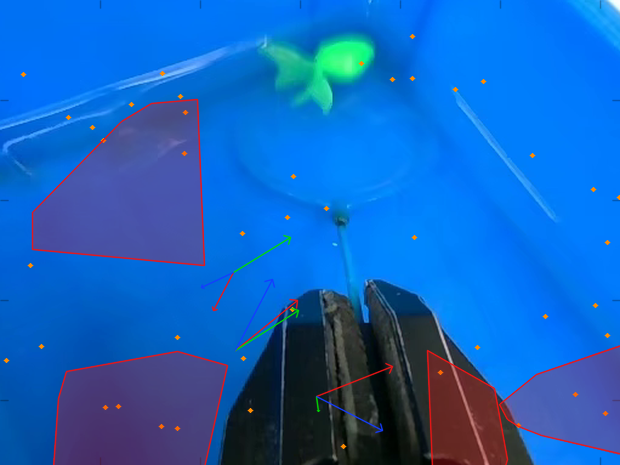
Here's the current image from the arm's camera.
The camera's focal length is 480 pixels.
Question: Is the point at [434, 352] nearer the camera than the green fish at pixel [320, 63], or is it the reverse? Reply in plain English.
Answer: The point at [434, 352] sits closer.

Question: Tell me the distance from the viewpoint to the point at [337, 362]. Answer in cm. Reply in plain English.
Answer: 7 cm or so.

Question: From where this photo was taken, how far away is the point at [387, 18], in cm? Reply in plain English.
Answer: Estimated at 17 cm.

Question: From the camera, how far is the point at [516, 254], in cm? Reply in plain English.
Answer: That's 15 cm.

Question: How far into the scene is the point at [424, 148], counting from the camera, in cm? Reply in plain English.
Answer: 17 cm, roughly.

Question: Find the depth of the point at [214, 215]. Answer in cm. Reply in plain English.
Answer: Maybe 15 cm.

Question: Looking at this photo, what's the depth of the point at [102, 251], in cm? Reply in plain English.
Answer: Around 15 cm.

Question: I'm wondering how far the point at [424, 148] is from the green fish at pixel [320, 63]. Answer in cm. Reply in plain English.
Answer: I'd say 5 cm.

